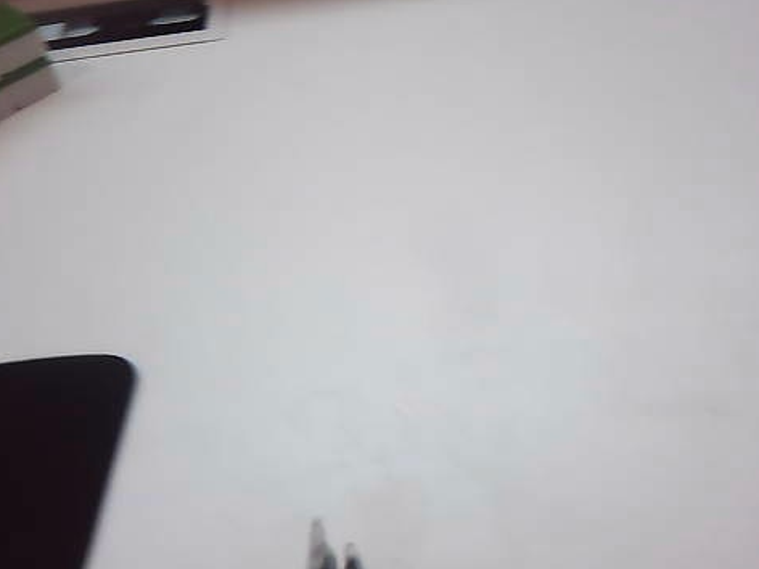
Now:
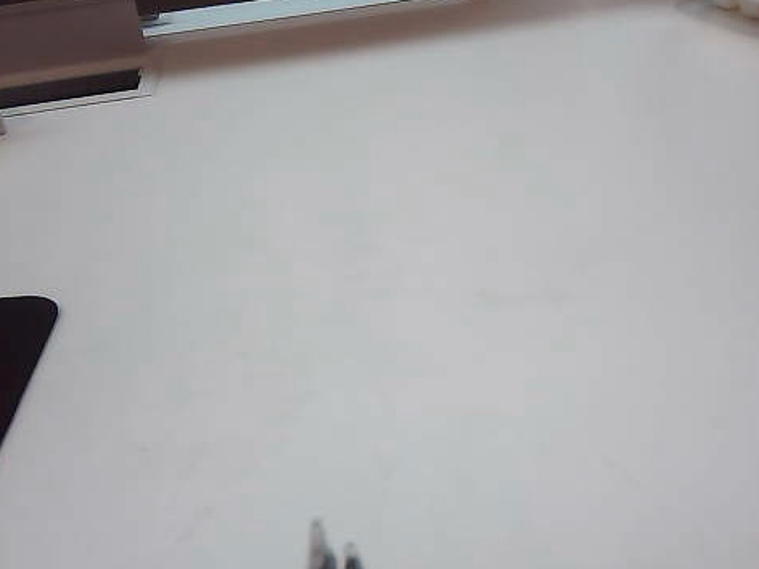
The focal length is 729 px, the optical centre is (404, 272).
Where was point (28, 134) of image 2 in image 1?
[84, 90]
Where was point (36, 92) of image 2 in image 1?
[89, 24]
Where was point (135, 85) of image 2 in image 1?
[202, 19]
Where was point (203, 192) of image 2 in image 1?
[289, 200]
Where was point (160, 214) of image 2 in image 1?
[241, 232]
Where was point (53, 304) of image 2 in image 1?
[128, 366]
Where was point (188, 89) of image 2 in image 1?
[262, 31]
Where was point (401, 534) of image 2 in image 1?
out of view
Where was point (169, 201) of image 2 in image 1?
[251, 212]
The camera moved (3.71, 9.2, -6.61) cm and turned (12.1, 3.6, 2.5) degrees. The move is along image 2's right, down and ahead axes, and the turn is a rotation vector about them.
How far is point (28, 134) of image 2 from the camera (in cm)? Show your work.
Same point in image 1: (84, 90)
Lens distortion: small
Without the rotation = (84, 90) rotated by (-12.1, -3.6, -2.5) degrees = (33, 260)
Shift in y = 260 - 134 = 126 px
Pixels from centre = 260 - 272 = -12 px
Depth = (focal length * move down - pixels from centre * move ahead) / shift = (729 * 9.2 - (-12) * (-6.61)) / 126 = (6706.8 - 79.32) / 126 = 6627.48 / 126 = 52.6 cm
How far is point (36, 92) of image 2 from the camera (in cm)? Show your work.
Same point in image 1: (89, 24)
Lens distortion: small
Without the rotation = (89, 24) rotated by (-12.1, -3.6, -2.5) degrees = (42, 196)
Shift in y = 196 - 92 = 104 px
Pixels from centre = 196 - 272 = -76 px
Depth = (focal length * move down - pixels from centre * move ahead) / shift = (729 * 9.2 - (-76) * (-6.61)) / 104 = (6706.8 - 502.36) / 104 = 6204.44 / 104 = 59.7 cm
